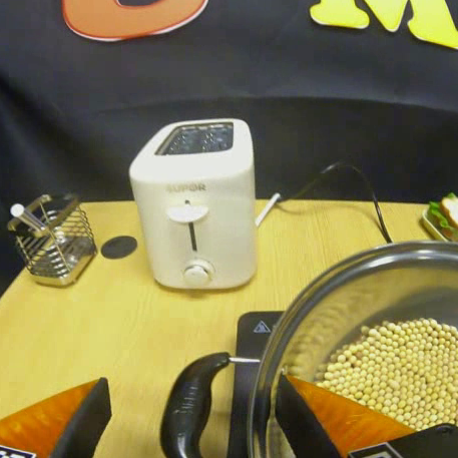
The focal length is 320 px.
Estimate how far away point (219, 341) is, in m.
0.294
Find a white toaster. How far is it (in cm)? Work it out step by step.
Location: (194, 161)
Edge pixels: (138, 207), (254, 201)
Apparent size = √((254 − 138)² + (207 − 201)²) = 116 px
True size ≈ 10.7 cm
Distance from the camera = focal length × true size ÷ apparent size = 320 × 10.7 ÷ 116 = 29.5 cm
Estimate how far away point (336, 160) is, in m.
0.532
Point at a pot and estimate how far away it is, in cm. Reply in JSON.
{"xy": [453, 284], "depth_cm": 19.2}
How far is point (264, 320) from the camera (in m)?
0.259
